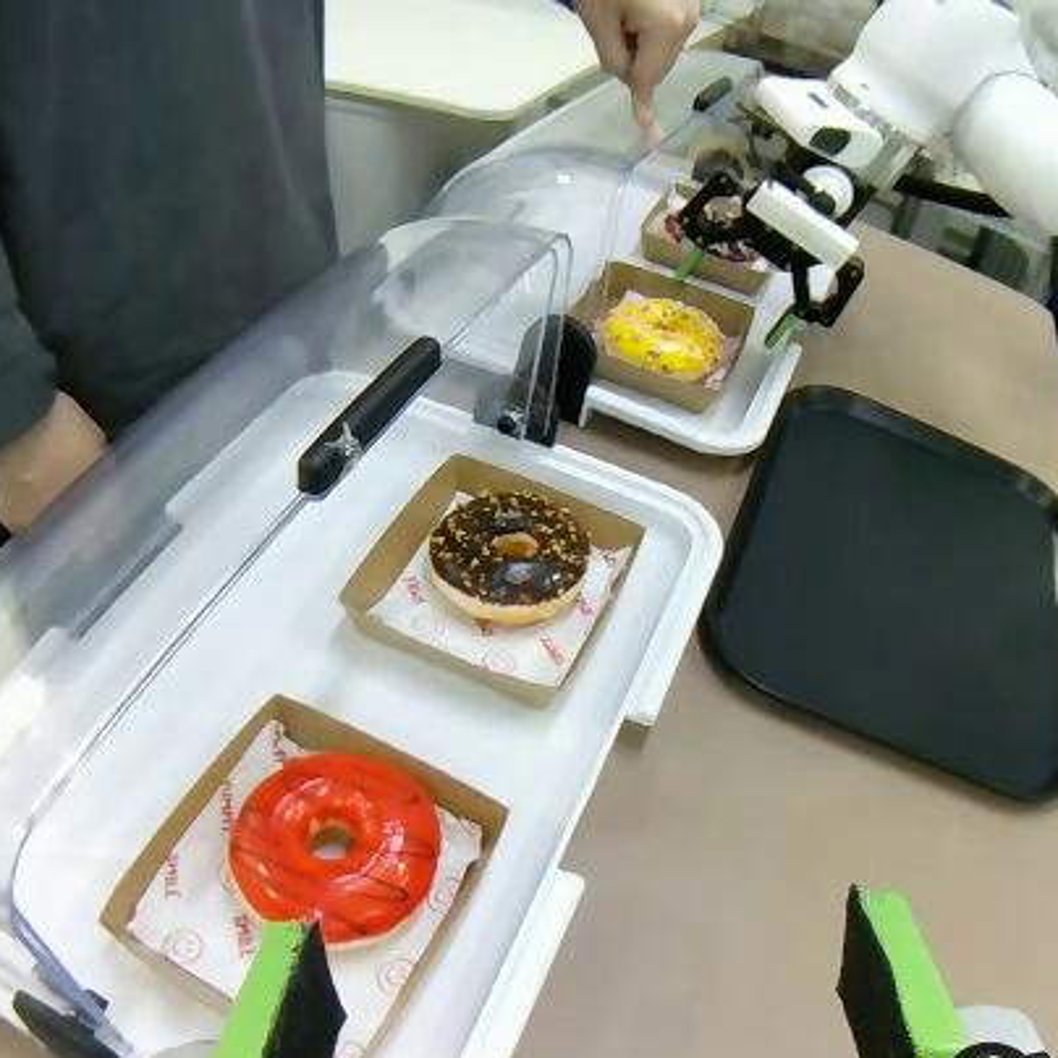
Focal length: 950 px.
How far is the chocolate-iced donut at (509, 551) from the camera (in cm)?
55.1
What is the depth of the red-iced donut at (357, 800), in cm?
43.0
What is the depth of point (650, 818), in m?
0.48
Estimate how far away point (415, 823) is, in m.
0.42
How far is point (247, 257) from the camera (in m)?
0.61
